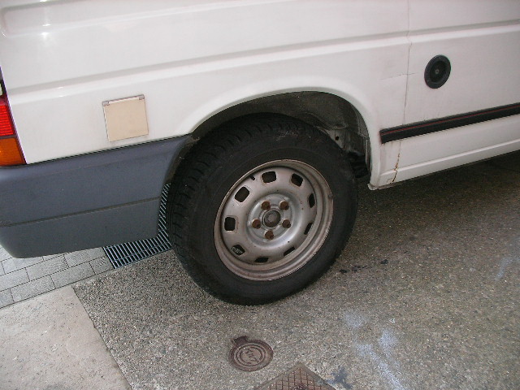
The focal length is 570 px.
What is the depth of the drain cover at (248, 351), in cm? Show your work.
Endpoints: (228, 354), (273, 354)
Physical span ≈ 13.6 cm
Span in pixels = 273 - 228 = 45 px
Distance = focal length * physical span / span in pixels = 570 * 13.6 / 45 = 172.3 cm
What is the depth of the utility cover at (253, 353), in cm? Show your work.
Endpoints: (228, 353), (273, 353)
Physical span ≈ 13.6 cm
Span in pixels = 273 - 228 = 45 px
Distance = focal length * physical span / span in pixels = 570 * 13.6 / 45 = 172.3 cm
